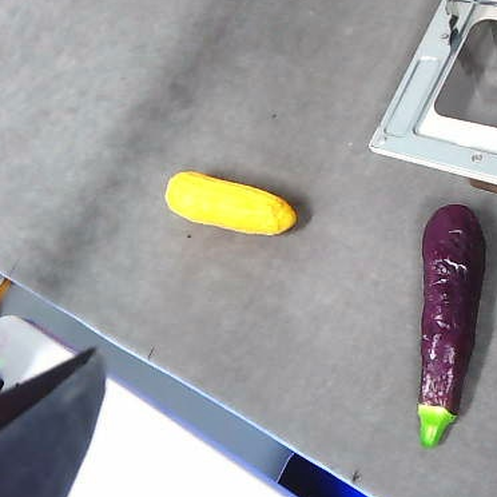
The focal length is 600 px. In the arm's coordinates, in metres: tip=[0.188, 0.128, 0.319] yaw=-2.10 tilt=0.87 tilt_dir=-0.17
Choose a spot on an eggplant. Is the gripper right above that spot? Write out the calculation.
Eggplant: at (453, 241)
Where the gripper would land: (492, 470)
Offset right in the image ≈ -0.006 m
Offset up in the image ≈ 0.146 m
Image right, in the arm's axes = (cos(yaw), sin(yaw)) = (cos(-2.10), sin(-2.10)) = (-0.505, -0.863)
Image up, in the arm's axes = (-sin(yaw), cos(yaw)) = (0.863, -0.505)
Move = offset right × image right + offset up × image up = -0.006 × (-0.505, -0.863) + 0.146 × (0.863, -0.505) = (0.129, -0.069) m
Goal = tip + move = (0.188, 0.128) + (0.129, -0.069) = (0.317, 0.059) m
Length of the move = √(0.129² + (-0.069)²) = 0.146 m
Lined up (within 0.02 m)? 0.146 ≥ 0.02, so no
